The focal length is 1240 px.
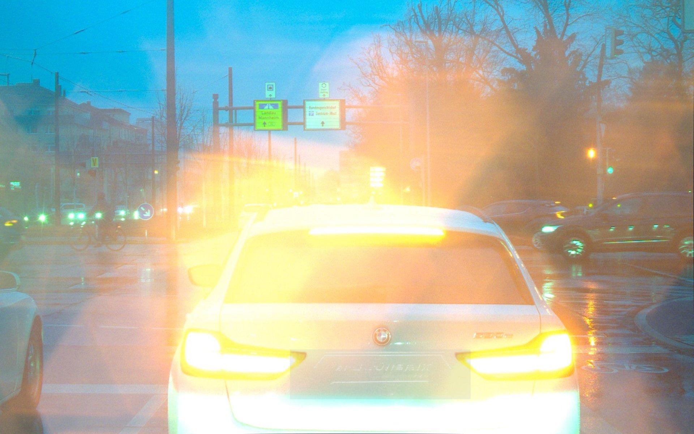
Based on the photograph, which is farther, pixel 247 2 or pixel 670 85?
pixel 247 2

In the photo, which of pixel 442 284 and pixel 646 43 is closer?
pixel 442 284

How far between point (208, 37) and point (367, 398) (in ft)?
213

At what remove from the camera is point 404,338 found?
4864 millimetres

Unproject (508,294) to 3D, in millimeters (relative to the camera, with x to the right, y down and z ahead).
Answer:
(641, 318, 4862)

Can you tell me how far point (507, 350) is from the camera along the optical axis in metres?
4.86

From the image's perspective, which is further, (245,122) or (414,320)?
(245,122)

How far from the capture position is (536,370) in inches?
192

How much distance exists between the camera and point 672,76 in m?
16.5

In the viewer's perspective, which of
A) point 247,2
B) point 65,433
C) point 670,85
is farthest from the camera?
point 247,2

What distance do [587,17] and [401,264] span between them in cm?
1241

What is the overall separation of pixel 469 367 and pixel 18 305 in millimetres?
4285

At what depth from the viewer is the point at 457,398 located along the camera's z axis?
4.91 m

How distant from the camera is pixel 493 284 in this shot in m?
4.91

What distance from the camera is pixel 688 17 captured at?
53.6 feet

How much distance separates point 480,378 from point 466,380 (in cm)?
5

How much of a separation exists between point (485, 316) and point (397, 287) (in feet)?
1.22

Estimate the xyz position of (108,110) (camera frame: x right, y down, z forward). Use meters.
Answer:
(-9.30, -3.97, 48.74)

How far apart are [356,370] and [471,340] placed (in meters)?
0.47

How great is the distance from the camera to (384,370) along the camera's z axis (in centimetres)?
487

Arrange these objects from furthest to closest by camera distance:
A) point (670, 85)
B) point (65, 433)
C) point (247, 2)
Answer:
point (247, 2)
point (670, 85)
point (65, 433)

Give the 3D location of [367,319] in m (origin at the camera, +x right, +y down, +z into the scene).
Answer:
(0.09, 0.42, 4.89)

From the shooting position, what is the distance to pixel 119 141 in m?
44.5
